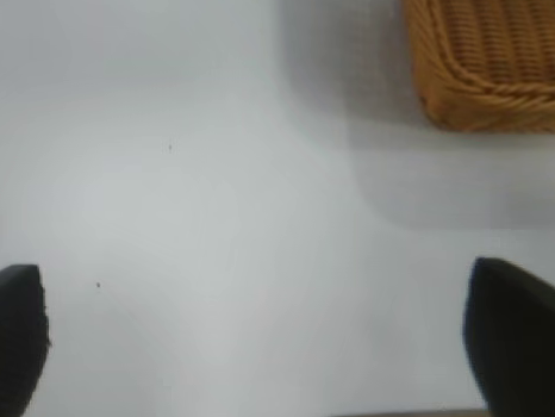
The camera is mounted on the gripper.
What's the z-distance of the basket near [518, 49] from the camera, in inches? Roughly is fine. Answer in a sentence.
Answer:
The depth of the basket near [518, 49] is 17 inches.
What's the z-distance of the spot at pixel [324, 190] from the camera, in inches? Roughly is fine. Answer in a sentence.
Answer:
The depth of the spot at pixel [324, 190] is 16 inches.
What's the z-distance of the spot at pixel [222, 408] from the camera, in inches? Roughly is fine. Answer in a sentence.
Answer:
The depth of the spot at pixel [222, 408] is 13 inches.
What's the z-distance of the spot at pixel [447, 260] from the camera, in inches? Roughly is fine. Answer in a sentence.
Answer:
The depth of the spot at pixel [447, 260] is 15 inches.
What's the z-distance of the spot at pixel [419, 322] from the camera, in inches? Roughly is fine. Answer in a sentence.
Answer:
The depth of the spot at pixel [419, 322] is 15 inches.
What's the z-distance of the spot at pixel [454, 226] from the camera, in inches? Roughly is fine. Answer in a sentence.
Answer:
The depth of the spot at pixel [454, 226] is 16 inches.
